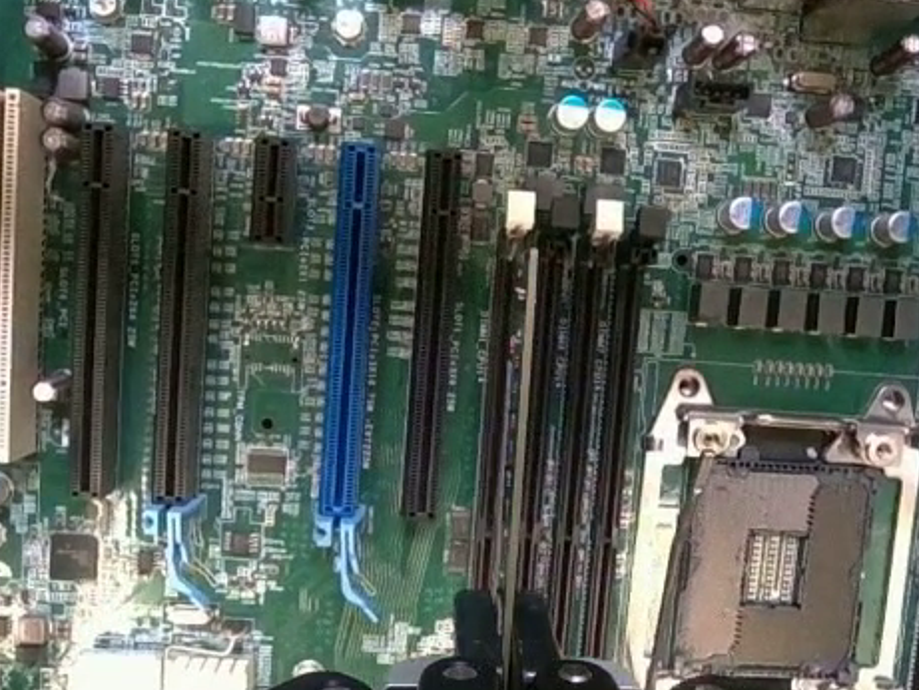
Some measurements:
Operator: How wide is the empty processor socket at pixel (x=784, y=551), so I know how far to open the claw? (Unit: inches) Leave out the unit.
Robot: 2.0
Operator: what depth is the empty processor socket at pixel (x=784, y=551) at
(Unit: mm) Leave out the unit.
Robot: 208
